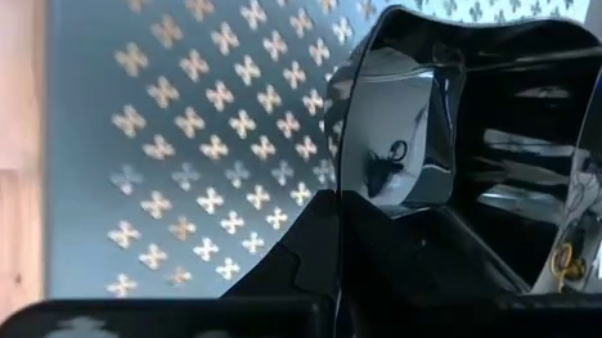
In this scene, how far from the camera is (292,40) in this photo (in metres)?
0.126

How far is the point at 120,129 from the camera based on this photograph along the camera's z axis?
0.349 feet

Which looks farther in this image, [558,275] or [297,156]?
[558,275]

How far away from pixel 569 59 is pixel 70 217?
151mm

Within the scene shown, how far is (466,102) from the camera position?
149 millimetres

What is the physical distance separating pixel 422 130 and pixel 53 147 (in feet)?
0.372

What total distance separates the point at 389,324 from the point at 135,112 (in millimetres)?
79

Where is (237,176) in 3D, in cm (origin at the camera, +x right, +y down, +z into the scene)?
(-1.9, 0.2, 12.9)

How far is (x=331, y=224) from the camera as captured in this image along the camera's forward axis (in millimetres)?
85

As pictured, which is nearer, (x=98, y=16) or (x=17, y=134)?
(x=98, y=16)

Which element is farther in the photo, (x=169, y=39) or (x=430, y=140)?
(x=430, y=140)

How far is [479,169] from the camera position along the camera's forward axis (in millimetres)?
151

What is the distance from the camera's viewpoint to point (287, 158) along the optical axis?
5.42 inches

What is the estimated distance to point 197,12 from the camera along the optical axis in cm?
10.8

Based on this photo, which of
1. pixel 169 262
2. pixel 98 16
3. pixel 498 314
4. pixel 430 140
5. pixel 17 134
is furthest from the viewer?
pixel 17 134

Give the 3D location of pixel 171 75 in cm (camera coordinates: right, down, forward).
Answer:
(-3.4, -2.5, 11.0)

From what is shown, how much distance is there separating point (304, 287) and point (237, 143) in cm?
7.2

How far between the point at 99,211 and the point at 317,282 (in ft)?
0.232

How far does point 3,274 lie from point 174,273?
0.175 m

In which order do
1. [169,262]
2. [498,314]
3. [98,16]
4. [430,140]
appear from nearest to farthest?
1. [498,314]
2. [98,16]
3. [169,262]
4. [430,140]

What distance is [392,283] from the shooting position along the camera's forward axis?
67 millimetres

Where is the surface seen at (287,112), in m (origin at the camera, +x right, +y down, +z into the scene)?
(-0.004, -0.018, 0.133)

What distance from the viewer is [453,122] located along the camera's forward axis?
0.152 m
